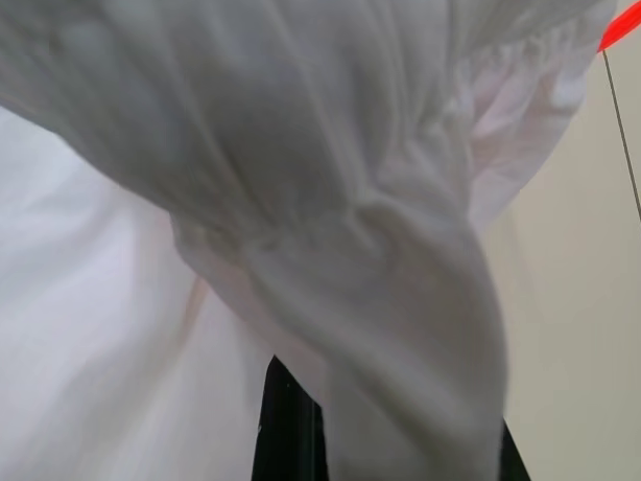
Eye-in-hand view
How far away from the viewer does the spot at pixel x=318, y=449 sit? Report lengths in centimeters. Around 6.1 centimeters
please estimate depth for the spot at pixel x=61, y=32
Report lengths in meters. Around 0.091 meters
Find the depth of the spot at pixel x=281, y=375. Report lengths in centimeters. Around 6.9 centimeters
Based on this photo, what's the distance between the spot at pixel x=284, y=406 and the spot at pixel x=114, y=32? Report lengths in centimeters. Around 9.1 centimeters
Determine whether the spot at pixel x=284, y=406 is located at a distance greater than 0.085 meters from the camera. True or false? False
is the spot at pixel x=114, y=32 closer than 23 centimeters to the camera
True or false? True
